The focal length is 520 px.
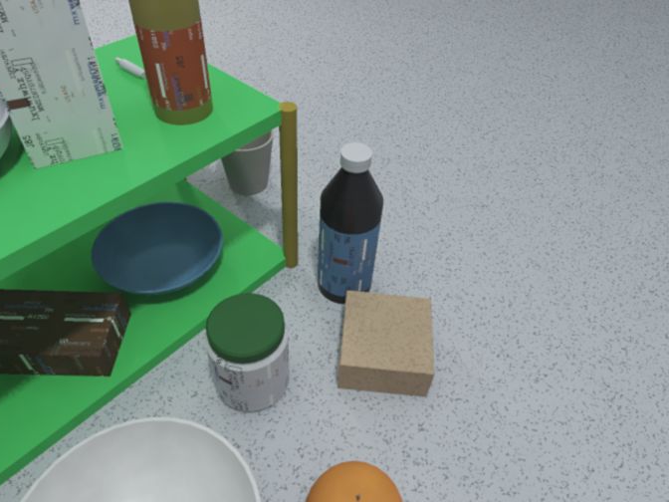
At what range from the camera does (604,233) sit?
0.718 m

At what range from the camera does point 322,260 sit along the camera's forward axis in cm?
58.2

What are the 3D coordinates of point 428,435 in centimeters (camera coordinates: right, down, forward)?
(9.1, 17.9, 50.8)

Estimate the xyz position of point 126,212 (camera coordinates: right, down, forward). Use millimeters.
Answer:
(-248, -46, 630)

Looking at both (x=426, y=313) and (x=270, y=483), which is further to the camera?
(x=426, y=313)

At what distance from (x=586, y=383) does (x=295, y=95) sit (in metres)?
0.652

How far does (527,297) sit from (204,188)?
454mm

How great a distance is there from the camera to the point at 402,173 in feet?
2.583

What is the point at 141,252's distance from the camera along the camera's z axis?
0.628 metres

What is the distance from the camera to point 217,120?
0.473m

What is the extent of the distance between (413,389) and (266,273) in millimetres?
218

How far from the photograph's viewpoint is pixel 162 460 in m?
0.458

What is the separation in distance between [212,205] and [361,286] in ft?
0.780

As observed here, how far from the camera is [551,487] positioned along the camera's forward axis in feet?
1.573

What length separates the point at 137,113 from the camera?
474 mm

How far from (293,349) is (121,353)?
0.573 feet

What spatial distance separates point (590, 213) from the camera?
2.445 ft

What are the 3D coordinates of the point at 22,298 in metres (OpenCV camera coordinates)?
(-0.314, 0.047, 0.532)

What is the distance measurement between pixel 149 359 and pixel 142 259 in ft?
0.449
